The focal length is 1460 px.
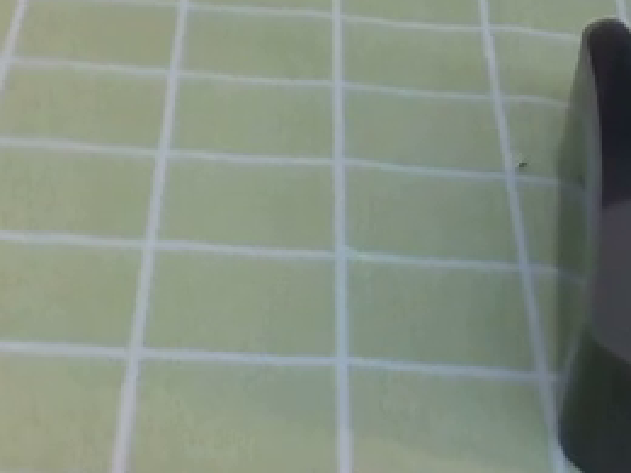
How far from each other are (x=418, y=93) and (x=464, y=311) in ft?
0.34

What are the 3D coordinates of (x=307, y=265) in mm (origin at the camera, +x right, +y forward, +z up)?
(-2, 388, -8)

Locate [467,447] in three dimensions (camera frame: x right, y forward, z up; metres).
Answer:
(0.035, 0.339, -0.049)

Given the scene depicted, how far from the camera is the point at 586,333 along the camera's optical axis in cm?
32.9

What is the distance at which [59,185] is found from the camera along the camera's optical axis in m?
0.41

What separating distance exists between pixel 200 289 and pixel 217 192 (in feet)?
0.14

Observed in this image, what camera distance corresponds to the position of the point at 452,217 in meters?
0.41

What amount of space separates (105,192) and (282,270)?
0.06 m

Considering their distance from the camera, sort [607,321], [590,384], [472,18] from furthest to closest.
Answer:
[472,18], [607,321], [590,384]

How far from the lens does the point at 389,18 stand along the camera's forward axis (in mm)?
490

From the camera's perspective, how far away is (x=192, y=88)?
45.0 cm

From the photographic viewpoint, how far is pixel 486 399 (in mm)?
352

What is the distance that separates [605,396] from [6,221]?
0.17 m

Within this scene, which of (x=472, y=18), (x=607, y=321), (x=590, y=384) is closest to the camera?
(x=590, y=384)

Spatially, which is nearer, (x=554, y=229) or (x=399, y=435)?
(x=399, y=435)

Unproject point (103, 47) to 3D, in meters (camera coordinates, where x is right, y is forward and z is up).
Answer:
(-0.066, 0.465, 0.059)

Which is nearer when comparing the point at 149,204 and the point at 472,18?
the point at 149,204

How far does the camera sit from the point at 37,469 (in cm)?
32.6

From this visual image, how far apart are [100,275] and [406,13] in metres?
0.17

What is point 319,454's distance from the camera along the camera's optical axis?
0.33 m

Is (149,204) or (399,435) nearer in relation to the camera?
(399,435)

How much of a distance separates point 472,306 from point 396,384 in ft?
0.12

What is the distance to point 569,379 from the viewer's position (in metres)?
0.34
